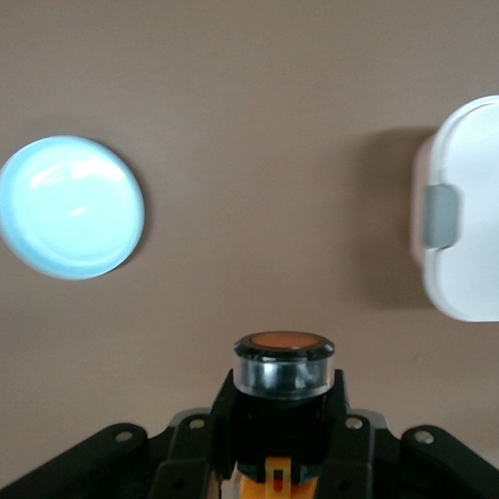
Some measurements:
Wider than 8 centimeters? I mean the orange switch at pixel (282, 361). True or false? False.
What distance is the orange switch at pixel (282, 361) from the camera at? I'd say 12.7 centimeters.
